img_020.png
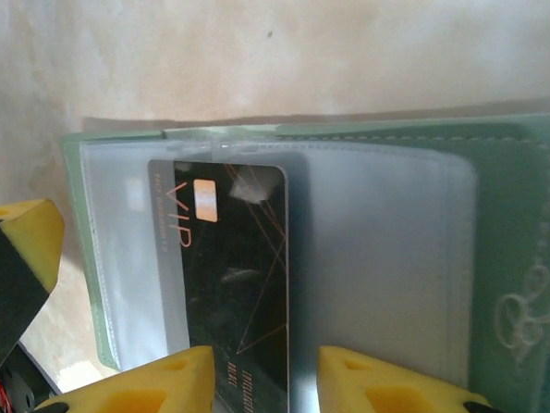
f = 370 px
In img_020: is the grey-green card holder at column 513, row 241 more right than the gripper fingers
Yep.

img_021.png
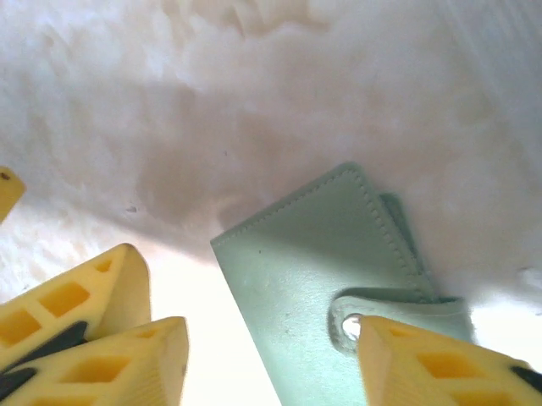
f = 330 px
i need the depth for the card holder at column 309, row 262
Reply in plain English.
From where the picture was taken, the card holder at column 309, row 262 is about 131 millimeters away.

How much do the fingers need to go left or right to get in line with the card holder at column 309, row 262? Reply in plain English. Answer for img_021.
Compared with the fingertips, the card holder at column 309, row 262 sits off to the side by 15 millimeters right.

